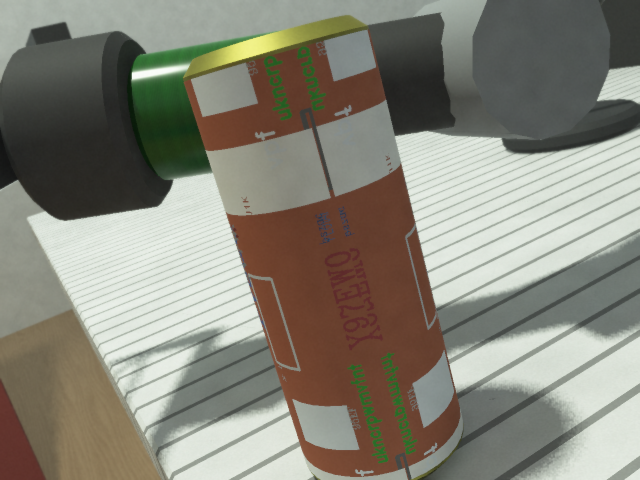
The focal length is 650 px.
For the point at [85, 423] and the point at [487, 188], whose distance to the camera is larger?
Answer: the point at [85, 423]
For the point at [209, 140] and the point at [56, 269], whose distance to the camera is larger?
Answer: the point at [56, 269]
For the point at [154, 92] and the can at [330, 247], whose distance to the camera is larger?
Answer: the point at [154, 92]
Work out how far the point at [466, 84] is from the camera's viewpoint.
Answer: ~8.7 inches
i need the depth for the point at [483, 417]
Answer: ~8.5 inches
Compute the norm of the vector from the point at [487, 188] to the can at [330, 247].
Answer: ~13.6 inches
